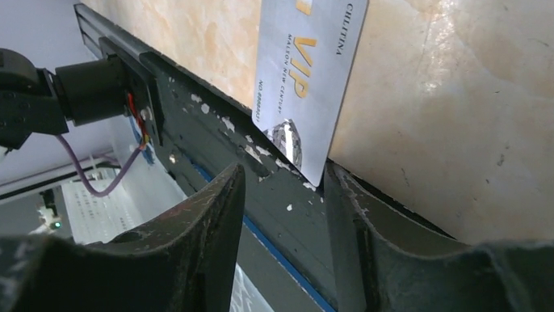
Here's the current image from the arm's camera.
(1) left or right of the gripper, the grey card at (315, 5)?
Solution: Right.
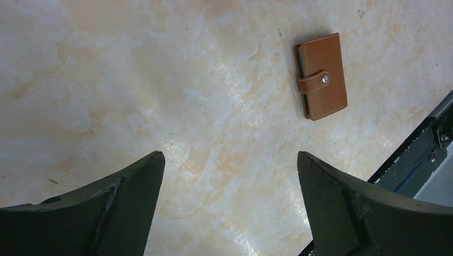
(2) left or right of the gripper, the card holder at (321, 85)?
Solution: Right.
